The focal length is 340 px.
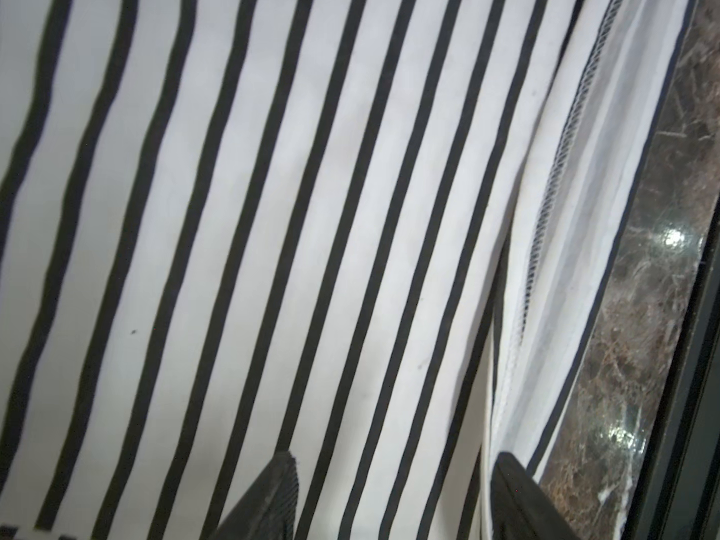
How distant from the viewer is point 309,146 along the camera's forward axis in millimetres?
139

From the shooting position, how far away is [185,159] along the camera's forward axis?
13.6cm

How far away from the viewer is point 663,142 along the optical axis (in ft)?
0.51

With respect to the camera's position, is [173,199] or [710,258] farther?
[710,258]

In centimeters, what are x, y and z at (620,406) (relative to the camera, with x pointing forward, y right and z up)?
(16.3, 13.6, -6.7)

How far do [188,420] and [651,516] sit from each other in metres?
0.24

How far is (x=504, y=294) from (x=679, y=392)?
4.70 inches

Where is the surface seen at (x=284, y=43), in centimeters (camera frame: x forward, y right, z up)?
(13.6, -2.8, 8.1)

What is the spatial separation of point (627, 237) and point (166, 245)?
0.21 meters

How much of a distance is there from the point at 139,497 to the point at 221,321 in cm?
7.4

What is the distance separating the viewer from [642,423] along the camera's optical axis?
0.541ft

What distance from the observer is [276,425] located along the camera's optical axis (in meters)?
0.15

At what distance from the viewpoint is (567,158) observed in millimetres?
149

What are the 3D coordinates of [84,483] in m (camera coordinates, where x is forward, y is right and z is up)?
(0.141, -0.106, -0.078)

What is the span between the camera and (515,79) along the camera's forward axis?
145 mm

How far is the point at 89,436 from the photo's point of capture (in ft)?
0.46

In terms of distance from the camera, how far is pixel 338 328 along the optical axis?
0.478 feet

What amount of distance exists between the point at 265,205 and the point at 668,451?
0.23 metres

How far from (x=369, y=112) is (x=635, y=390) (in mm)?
186

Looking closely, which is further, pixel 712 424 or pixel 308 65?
pixel 712 424

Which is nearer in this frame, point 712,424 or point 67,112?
point 67,112
